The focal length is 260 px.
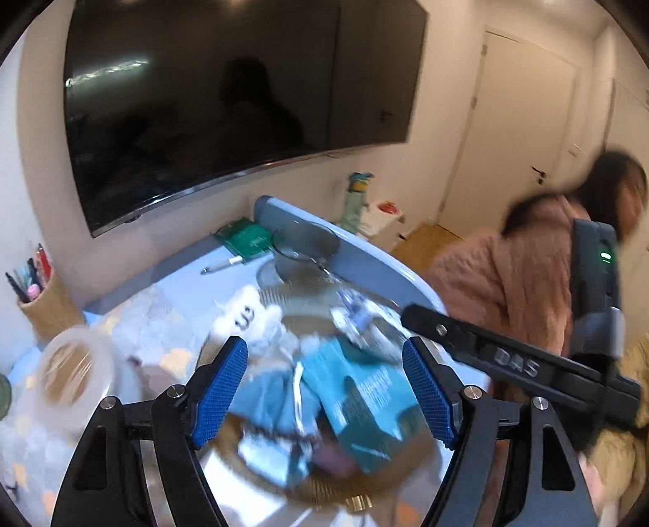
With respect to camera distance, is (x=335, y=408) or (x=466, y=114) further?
(x=466, y=114)

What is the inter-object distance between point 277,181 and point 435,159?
47.88 inches

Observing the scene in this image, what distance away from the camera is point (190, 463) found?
40 mm

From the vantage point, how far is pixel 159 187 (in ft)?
0.889

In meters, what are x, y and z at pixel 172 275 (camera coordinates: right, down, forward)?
(-0.255, 0.018, 0.378)

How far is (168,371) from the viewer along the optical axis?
0.818 ft

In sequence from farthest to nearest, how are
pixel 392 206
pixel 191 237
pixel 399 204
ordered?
1. pixel 399 204
2. pixel 392 206
3. pixel 191 237

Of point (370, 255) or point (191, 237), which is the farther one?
point (191, 237)

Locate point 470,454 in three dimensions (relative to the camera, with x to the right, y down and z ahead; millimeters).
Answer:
(35, 45, 41)

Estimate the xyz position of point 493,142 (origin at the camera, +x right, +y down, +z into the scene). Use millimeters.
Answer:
(1283, -934, 1487)

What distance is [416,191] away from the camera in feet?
4.562

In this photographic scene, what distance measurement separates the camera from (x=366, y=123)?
1.856 feet

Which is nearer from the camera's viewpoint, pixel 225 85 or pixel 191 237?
pixel 225 85

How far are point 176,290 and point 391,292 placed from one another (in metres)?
0.331

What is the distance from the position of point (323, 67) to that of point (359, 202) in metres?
0.443

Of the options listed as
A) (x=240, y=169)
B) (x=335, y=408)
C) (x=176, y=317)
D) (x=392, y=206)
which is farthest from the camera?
(x=392, y=206)

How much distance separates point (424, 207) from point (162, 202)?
5.606ft

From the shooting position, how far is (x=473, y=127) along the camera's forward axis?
5.049 ft

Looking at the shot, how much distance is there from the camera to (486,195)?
1718mm

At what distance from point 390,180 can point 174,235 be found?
891 mm

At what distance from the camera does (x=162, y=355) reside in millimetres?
265

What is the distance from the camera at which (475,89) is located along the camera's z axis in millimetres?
1357

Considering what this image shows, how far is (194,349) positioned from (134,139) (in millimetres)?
269
